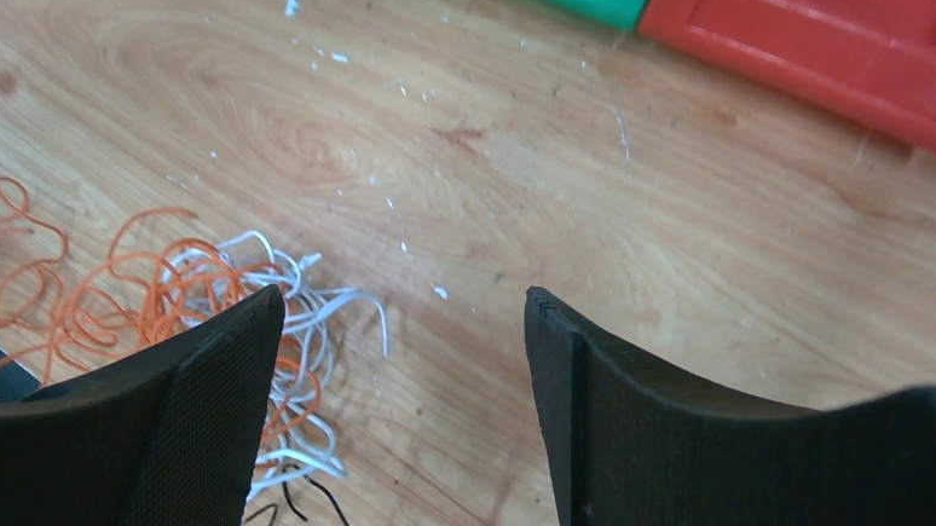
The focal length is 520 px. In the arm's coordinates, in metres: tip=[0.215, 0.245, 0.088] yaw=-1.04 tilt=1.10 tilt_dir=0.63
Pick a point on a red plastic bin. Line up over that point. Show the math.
Red plastic bin: at (816, 17)
Spot straight below the gripper: (444, 317)
Gap right in the picture ~ 0.135 m
Gap up in the picture ~ 0.097 m
Picture right, in the arm's axes = (cos(yaw), sin(yaw)) = (cos(-1.04), sin(-1.04)) = (0.506, -0.862)
Picture up, in the arm's axes = (-sin(yaw), cos(yaw)) = (0.862, 0.506)
Move = gap right * picture right + gap up * picture up = 0.135 * (0.506, -0.862) + 0.097 * (0.862, 0.506) = (0.152, -0.067) m
New position = tip + move = (0.215, 0.245) + (0.152, -0.067) = (0.367, 0.178) m
Length of the move = sqrt(0.152**2 + (-0.067)**2) = 0.166 m
Already lined up (within 0.02 m)? 0.166 >= 0.02, so no
